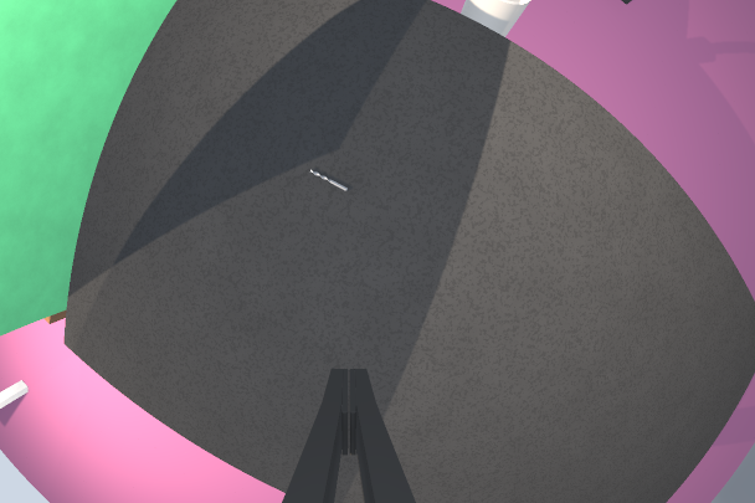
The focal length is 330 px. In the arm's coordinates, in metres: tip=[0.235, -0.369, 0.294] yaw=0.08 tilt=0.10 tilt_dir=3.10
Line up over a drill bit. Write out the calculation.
Drill bit: at (330, 181)
Spot straight below the gripper: (373, 269)
Offset right in the image ≈ -0.054 m
Offset up in the image ≈ 0.112 m
Image right, in the arm's axes = (cos(yaw), sin(yaw)) = (cos(0.08), sin(0.08)) = (0.997, 0.080)
Image up, in the arm's axes = (-sin(yaw), cos(yaw)) = (-0.080, 0.997)
Move = offset right * image right + offset up * image up = -0.054 * (0.997, 0.080) + 0.112 * (-0.080, 0.997) = (-0.063, 0.107) m
New position = tip + move = (0.235, -0.369) + (-0.063, 0.107) = (0.172, -0.262) m
Distance to move = sqrt((-0.063)^2 + 0.107^2) = 0.124 m
Lined up already (within 0.02 m)? 0.124 >= 0.02, so no
